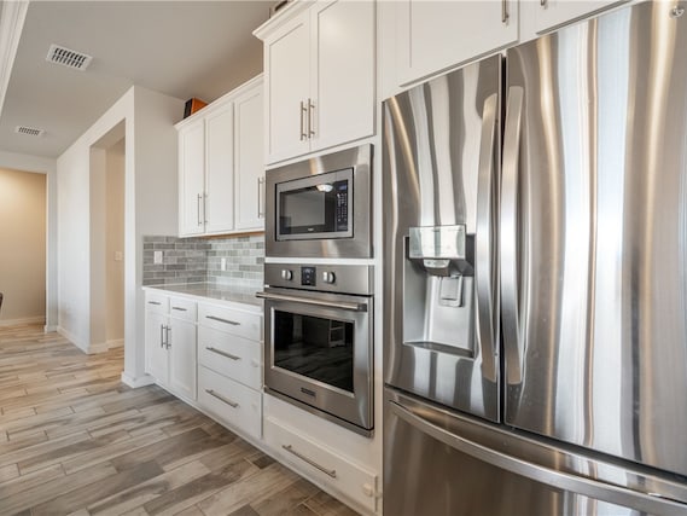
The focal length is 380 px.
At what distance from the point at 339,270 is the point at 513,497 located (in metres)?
0.98

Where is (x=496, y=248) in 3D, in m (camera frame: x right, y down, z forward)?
(0.44, -0.03, 1.08)

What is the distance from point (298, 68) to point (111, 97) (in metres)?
2.58

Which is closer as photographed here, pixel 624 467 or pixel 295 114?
pixel 624 467

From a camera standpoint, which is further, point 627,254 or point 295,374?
point 295,374

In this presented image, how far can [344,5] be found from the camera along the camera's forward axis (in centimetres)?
162

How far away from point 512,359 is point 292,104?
1.54 meters

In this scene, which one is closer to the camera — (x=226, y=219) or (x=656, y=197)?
(x=656, y=197)

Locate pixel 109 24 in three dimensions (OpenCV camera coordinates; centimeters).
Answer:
(-151, -150, 243)

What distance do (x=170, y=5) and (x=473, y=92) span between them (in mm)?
2062

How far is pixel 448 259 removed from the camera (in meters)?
1.20

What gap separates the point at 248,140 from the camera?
2.69 metres

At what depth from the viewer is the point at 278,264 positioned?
1.95m

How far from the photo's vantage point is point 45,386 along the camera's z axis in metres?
3.37

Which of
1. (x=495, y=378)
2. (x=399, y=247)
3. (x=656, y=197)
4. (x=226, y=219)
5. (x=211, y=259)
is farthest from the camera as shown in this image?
(x=211, y=259)

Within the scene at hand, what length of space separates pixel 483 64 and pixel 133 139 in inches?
123

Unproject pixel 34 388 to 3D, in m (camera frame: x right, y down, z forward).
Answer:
(-2.70, 1.14, 3.31)

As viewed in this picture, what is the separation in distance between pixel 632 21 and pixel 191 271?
3564 mm

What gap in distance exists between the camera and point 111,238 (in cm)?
470

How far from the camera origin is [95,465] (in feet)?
6.85

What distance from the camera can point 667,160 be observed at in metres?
0.81

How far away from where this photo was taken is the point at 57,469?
6.76 feet

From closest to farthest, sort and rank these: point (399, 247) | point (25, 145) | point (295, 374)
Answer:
point (399, 247)
point (295, 374)
point (25, 145)
